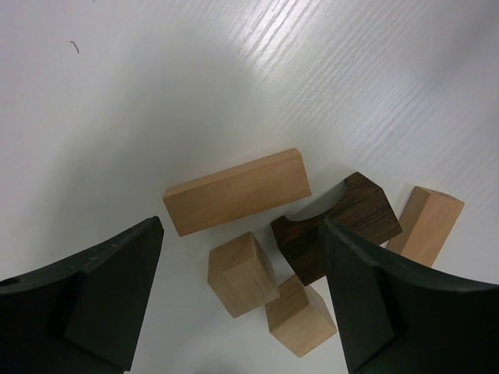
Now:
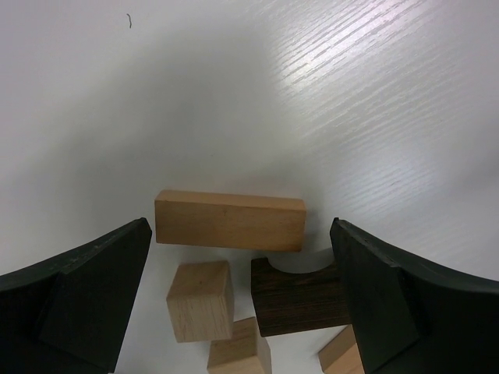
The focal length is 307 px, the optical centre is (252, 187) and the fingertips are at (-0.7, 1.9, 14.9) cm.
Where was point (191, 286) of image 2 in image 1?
[225, 263]
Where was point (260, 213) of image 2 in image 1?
[260, 173]
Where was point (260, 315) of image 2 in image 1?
[295, 266]
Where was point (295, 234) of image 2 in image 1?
[300, 180]
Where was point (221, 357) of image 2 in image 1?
[279, 318]
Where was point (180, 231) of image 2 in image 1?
[196, 218]
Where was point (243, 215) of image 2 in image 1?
[245, 181]
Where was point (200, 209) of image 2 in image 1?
[206, 191]
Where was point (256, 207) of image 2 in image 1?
[254, 169]
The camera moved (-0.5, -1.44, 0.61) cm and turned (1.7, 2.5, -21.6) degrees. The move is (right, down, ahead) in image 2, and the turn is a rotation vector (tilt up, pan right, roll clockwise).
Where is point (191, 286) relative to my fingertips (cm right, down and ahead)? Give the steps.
In image 1: (225, 263)
Lens distortion: small
With the camera's turn undone = (225, 263) rotated by (-1.7, -2.5, 21.6) degrees = (183, 255)
Disparity in y = 255 - 286 = -31 px
Pixels from centre = 255 - 187 = 68 px
Depth = (focal length * move down - pixels from centre * move ahead) / disparity = (307 * (-1.44) - 68 * 0.61) / (-31) = (-442.08 - 41.48) / (-31) = -483.56 / (-31) = 15.6 cm
Right of the camera = (x - centre x) * depth / focal length = (191 - 252) * 15.6 / 307 = -3.1 cm
Down from the camera = (y - centre y) * depth / focal length = (286 - 187) * 15.6 / 307 = 5.0 cm
Offset = (right, down, depth) - fingertips = (-3.1, 5.0, 15.6) - (-0.7, 1.9, 14.9) = (-2.4, 3.1, 0.7) cm
Would the fingertips close on that exact spot? no
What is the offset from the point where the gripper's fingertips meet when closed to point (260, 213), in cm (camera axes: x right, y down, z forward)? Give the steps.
In image 1: (260, 173)
Lens distortion: small
With the camera's turn undone = (260, 173) rotated by (-1.7, -2.5, 21.6) degrees = (250, 183)
Disparity in y = 183 - 213 = -30 px
Pixels from centre = 183 - 187 = -4 px
Depth = (focal length * move down - pixels from centre * move ahead) / disparity = (307 * (-1.44) - (-4) * 0.61) / (-30) = (-442.08 - (-2.44)) / (-30) = -439.64 / (-30) = 14.7 cm
Right of the camera = (x - centre x) * depth / focal length = (260 - 252) * 14.7 / 307 = 0.4 cm
Down from the camera = (y - centre y) * depth / focal length = (213 - 187) * 14.7 / 307 = 1.2 cm
Offset = (right, down, depth) - fingertips = (0.4, 1.2, 14.7) - (-0.7, 1.9, 14.9) = (1.1, -0.7, -0.2) cm
Would the fingertips close on that exact spot? yes
